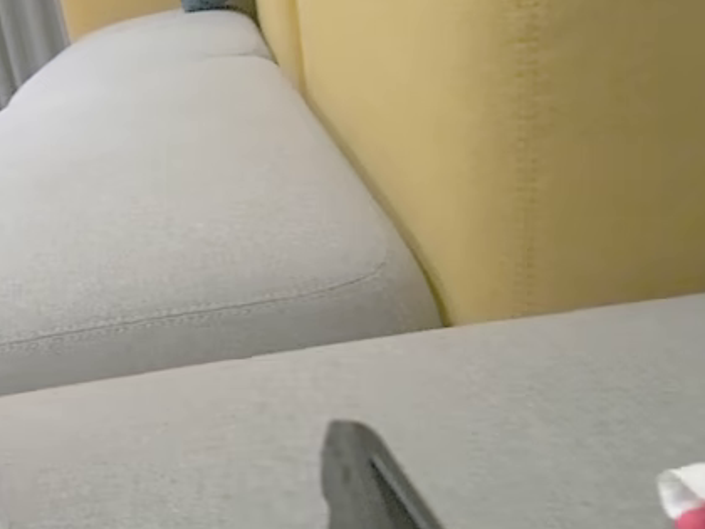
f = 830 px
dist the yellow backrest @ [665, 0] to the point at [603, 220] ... 11.8 centimetres
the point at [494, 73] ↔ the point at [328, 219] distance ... 18.8 centimetres
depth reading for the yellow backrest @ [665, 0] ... 49.5 centimetres
